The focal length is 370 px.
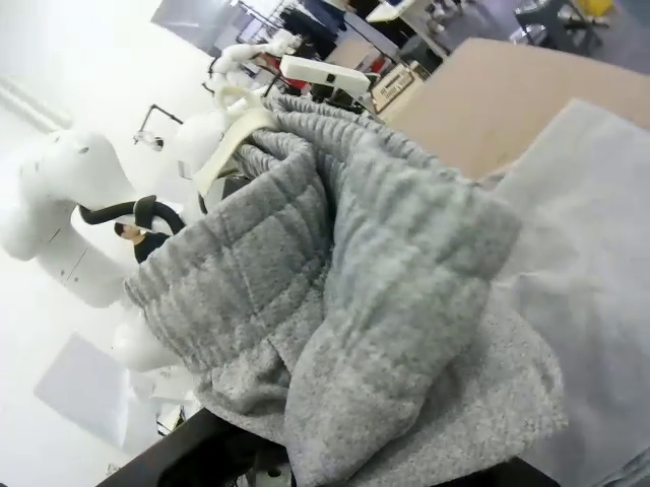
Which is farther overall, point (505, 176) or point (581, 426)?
point (505, 176)

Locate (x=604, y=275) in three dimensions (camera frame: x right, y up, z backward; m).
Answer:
(0.215, -0.018, -0.223)

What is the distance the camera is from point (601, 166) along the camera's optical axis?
0.866 feet

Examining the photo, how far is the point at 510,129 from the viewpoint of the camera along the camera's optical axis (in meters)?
0.398

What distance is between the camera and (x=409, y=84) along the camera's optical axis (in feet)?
4.868

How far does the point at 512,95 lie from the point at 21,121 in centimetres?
444.9

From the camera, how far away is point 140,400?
937 mm

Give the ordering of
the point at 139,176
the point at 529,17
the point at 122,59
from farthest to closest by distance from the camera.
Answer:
the point at 122,59, the point at 139,176, the point at 529,17

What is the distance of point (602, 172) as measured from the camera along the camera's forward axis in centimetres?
26.0

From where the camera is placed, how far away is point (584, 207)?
26.6 cm

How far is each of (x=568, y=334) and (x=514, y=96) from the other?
1.114 feet

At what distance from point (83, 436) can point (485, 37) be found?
3325mm

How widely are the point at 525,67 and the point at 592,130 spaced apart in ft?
0.654

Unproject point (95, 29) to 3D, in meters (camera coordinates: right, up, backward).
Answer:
(-2.378, 2.321, -2.786)

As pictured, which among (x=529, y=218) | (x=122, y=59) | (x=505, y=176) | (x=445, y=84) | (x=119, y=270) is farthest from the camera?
(x=122, y=59)

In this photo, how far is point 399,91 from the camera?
150.3 centimetres

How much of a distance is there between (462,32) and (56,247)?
3341mm

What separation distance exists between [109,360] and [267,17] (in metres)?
3.868

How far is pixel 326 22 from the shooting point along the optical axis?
3346 mm

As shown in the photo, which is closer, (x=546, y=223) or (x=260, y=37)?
(x=546, y=223)

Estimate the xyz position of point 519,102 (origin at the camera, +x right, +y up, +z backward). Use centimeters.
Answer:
(25.5, 19.5, -40.6)

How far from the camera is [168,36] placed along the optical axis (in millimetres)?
3041

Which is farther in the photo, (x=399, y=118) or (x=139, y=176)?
(x=139, y=176)
